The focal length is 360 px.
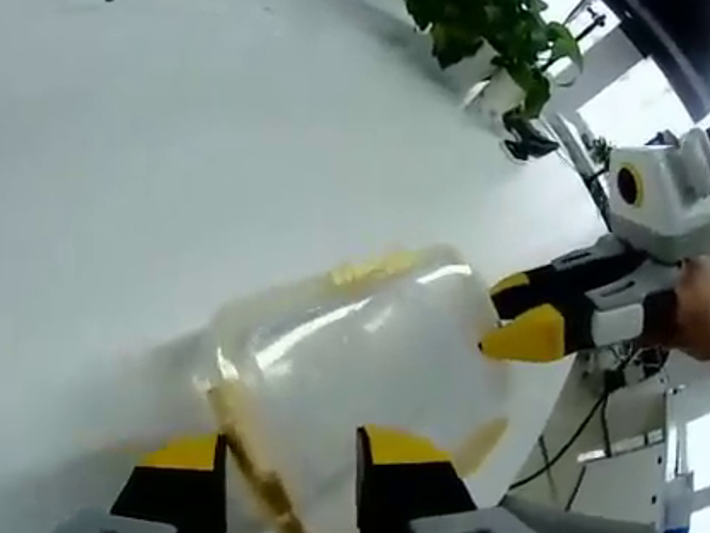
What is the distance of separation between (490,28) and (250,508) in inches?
26.40

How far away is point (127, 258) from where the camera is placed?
0.554 ft

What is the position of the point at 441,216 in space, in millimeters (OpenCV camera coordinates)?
(93, -54, 381)

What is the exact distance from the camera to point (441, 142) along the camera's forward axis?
0.468 meters

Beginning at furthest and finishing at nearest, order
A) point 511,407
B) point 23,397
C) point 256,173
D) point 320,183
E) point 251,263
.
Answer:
point 511,407 → point 320,183 → point 256,173 → point 251,263 → point 23,397

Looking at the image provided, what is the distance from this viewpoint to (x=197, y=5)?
297mm

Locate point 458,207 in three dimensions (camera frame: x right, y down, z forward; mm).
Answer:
(123, -69, 414)

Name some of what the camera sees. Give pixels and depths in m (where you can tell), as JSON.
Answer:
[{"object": "white table", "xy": [31, 158], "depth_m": 0.146}, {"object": "yellow latch", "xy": [253, 474]}, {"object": "potted plant", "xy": [492, 21], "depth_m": 0.455}, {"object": "clear container", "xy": [355, 363]}]

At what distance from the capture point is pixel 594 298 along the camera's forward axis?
17.0 centimetres

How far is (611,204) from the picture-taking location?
0.681 ft

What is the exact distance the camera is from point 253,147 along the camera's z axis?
0.847ft

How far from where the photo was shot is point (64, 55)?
0.585 ft

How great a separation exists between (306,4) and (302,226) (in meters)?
0.421

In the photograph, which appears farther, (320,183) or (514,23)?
(514,23)

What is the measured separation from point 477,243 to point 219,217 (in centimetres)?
29.9

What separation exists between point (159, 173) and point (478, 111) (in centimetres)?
61.0

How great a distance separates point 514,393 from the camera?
0.344m
